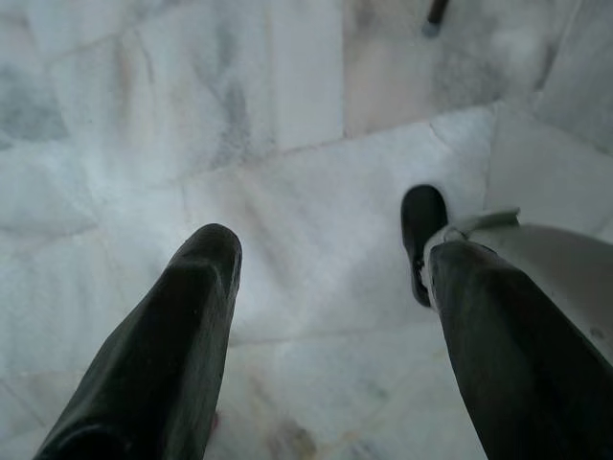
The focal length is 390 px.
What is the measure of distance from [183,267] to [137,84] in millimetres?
743

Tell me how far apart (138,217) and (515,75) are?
0.690 meters

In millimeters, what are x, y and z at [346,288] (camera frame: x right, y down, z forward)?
(63, 104, 666)

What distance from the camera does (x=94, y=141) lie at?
0.743 metres

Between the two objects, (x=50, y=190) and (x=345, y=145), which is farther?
(x=50, y=190)

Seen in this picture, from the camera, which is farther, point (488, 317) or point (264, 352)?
point (264, 352)

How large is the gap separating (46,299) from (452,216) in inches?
33.13

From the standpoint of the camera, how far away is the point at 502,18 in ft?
1.864

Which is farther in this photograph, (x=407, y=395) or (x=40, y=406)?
(x=40, y=406)

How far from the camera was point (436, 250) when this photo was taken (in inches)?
4.22

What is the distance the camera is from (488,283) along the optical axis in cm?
7.4

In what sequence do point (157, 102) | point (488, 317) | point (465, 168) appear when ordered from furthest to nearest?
point (157, 102) → point (465, 168) → point (488, 317)

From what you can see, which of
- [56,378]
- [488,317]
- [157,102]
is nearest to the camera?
[488,317]

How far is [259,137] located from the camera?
2.183ft

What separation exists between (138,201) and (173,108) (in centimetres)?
18.9

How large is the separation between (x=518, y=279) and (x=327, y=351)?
653 mm

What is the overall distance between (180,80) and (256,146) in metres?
0.182

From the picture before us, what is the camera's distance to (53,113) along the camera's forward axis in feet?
2.475

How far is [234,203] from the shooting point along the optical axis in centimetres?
69.1

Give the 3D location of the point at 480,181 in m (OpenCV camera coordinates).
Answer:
(0.266, -0.072, 0.600)

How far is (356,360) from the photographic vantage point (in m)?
0.679

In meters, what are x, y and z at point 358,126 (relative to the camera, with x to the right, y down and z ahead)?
(0.080, -0.166, 0.628)

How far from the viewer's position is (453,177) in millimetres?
608
